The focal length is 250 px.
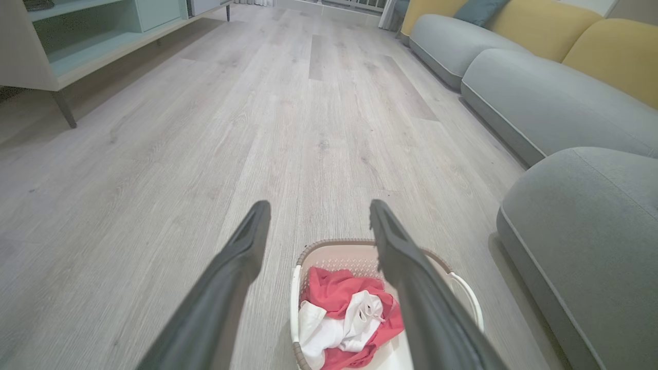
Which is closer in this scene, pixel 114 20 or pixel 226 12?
pixel 114 20

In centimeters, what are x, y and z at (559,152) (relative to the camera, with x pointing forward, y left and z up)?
(57.7, -56.1, 5.8)

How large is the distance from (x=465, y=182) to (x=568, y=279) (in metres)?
0.527

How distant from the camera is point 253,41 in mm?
1980

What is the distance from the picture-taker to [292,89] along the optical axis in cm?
137.7

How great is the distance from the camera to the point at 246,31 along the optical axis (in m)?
2.162

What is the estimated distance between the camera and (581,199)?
0.489 metres

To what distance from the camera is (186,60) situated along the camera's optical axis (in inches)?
57.22

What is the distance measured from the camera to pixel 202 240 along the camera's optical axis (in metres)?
0.610

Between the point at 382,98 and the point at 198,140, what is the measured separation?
1063 mm

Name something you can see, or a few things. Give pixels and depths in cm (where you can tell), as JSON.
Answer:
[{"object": "basket", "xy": [464, 291]}, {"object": "low pale cabinet", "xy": [77, 47], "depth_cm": 89.2}]

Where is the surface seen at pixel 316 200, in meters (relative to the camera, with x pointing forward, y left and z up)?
(0.772, 0.029, -0.073)

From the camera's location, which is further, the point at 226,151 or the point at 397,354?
the point at 226,151

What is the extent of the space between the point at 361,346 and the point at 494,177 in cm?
93.7

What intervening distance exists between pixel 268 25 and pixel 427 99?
1.823m

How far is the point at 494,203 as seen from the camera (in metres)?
0.901

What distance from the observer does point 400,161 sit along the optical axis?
1015 millimetres

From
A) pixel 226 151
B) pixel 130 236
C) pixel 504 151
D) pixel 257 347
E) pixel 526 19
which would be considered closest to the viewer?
pixel 257 347
